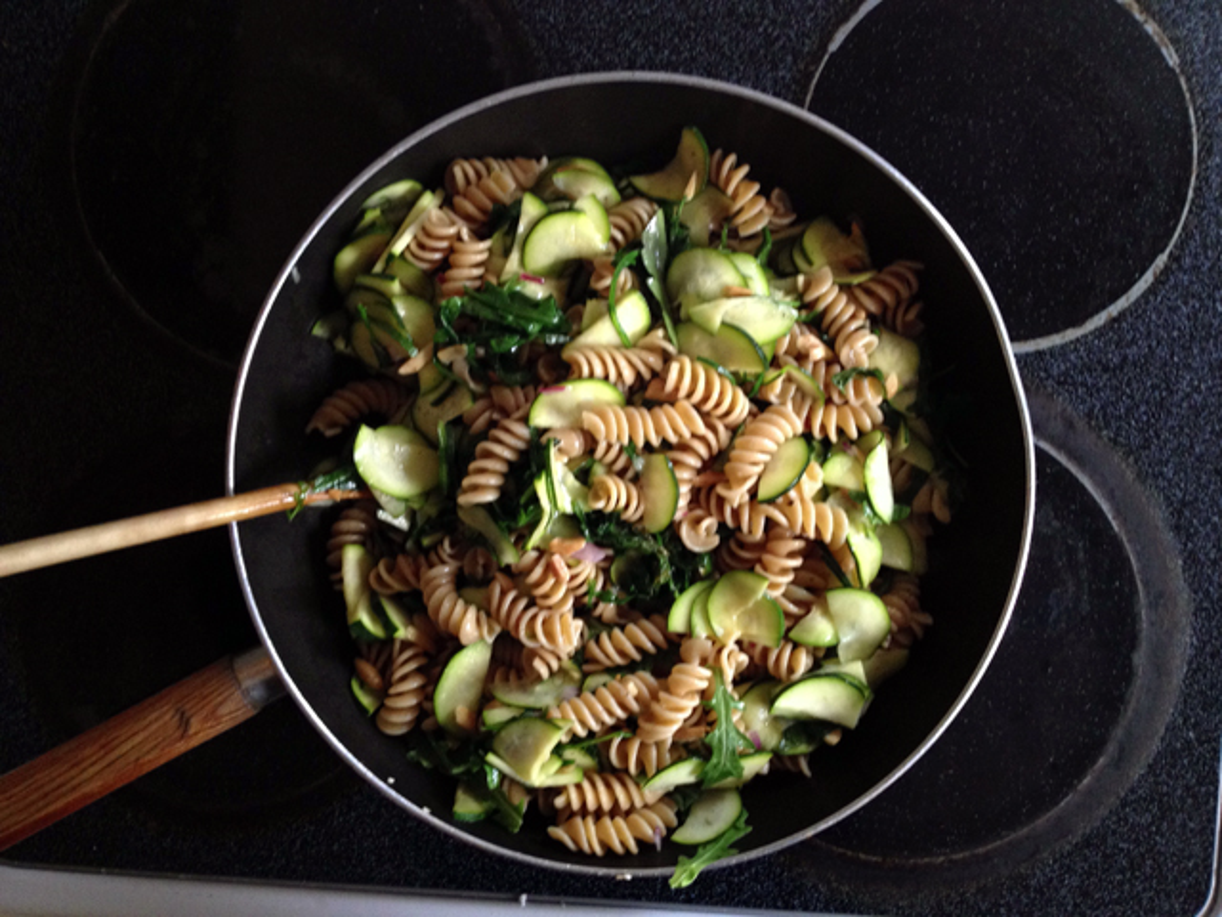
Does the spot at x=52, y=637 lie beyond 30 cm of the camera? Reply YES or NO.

YES

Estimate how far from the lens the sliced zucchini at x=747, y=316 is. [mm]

476 mm

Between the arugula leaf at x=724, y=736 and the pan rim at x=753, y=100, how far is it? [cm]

22.9 cm

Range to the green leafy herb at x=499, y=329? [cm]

47.8 cm

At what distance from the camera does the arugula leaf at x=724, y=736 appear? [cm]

46.8 cm

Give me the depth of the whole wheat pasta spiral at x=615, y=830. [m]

0.479 m

